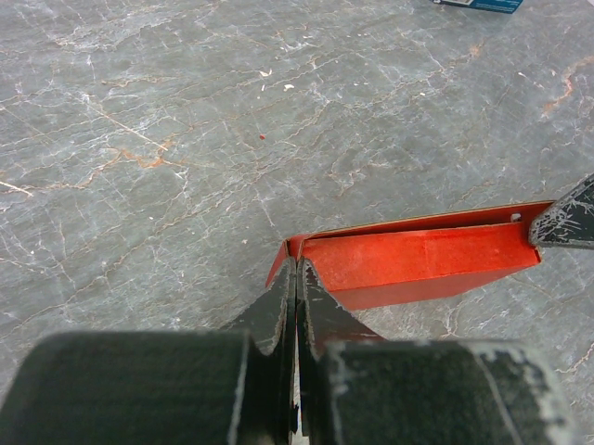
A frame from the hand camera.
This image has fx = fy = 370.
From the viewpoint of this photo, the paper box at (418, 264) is 16.7 cm away.
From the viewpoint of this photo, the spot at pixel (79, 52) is 29.5 cm away.
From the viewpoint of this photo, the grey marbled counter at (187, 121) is 28.1 cm away.
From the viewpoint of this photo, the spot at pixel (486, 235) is 17.8 cm away.
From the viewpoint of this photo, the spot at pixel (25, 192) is 23.0 cm away.
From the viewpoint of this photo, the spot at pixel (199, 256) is 23.1 cm away.
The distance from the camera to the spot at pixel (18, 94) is 26.5 cm.
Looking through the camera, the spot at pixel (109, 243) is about 22.5 cm away.
